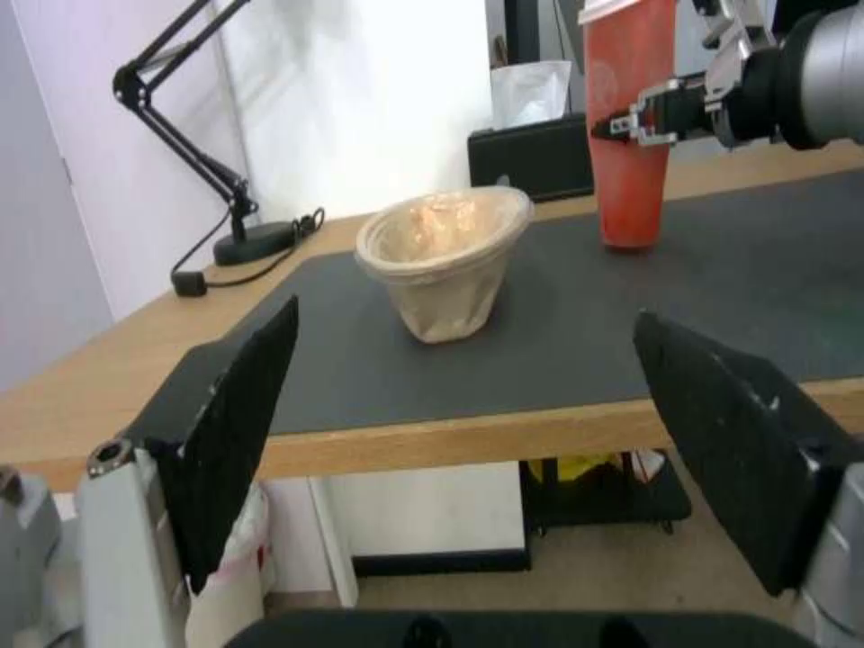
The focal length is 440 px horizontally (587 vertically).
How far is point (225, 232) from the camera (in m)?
0.936
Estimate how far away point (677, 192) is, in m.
0.613
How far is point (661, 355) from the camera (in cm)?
11.0
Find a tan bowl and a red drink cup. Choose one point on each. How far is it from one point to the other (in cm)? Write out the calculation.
Tan bowl: at (454, 291), depth ~ 32.1 cm
Red drink cup: at (628, 32), depth ~ 38.0 cm
Difference across the image ~ 23.3 cm
Depth difference = 38.0 - 32.1 = 5.9 cm
Straight-line distance = sqrt(difference across the image**2 + depth difference**2) = sqrt(23.3**2 + 5.9**2) = 24.0 cm
